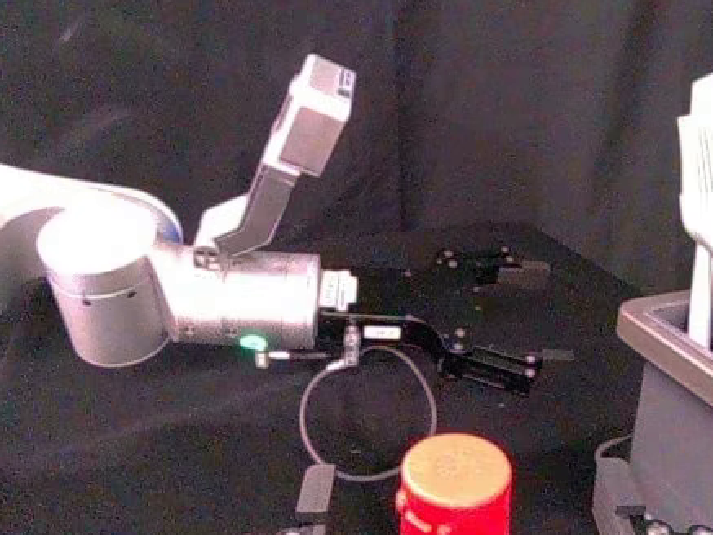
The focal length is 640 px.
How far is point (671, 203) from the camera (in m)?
0.902
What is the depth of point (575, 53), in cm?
81.4
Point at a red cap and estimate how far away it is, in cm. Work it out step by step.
Position in the image: (454, 493)
Endpoints: (397, 501), (509, 505)
Size in the image = √((509 - 397)² + (505 - 501)²) = 112 px
Actual size ≈ 2.9 cm
Depth = focal length × actual size / size in the image = 640 × 2.9 / 112 = 16.6 cm
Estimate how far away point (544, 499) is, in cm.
39.8
